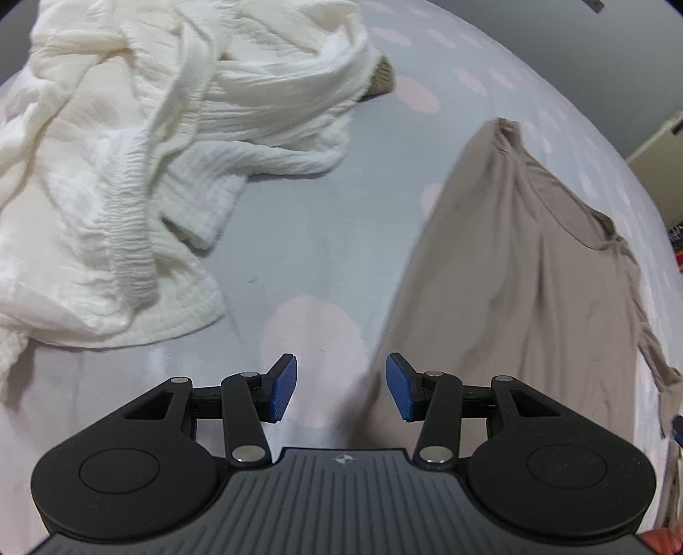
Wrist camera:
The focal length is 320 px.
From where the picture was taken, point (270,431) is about 15.3 centimeters away.
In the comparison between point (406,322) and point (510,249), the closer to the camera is point (406,322).
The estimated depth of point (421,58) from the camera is 39.1 centimeters.
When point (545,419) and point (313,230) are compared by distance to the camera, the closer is point (545,419).
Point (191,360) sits 15.1 centimeters from the camera.
